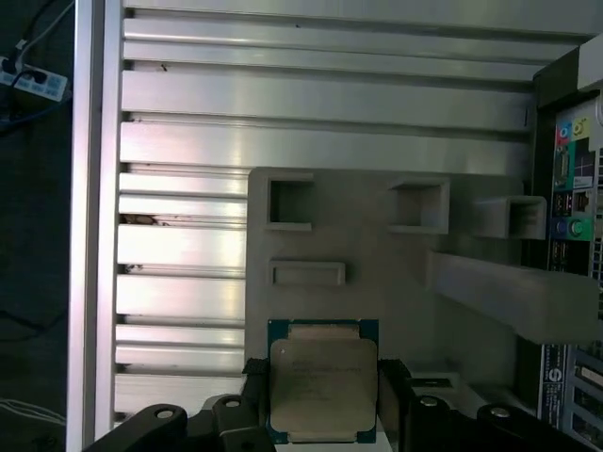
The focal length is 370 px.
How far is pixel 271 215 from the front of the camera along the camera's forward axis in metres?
0.262

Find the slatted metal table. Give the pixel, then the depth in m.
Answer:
(188, 131), 0.288 m

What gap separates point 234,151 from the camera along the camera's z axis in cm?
29.0

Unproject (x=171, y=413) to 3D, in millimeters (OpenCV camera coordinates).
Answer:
(-36, 50, 101)

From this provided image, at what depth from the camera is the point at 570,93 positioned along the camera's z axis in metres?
0.246

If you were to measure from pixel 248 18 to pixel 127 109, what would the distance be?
11.7 cm

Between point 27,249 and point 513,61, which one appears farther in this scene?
point 27,249

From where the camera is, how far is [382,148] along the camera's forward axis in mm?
292

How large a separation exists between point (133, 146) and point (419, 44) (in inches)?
9.37

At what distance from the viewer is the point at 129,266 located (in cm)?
29.3

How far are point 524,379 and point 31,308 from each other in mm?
1276

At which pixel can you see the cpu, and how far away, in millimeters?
(323, 380), 142 millimeters

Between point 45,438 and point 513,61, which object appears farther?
point 45,438

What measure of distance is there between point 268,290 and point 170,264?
0.081 m

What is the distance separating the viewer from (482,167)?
29.5cm

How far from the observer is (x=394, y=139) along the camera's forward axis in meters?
0.292

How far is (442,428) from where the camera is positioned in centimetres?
10.0

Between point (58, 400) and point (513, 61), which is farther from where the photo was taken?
point (58, 400)

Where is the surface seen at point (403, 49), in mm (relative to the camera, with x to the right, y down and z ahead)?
(81, -143, 291)
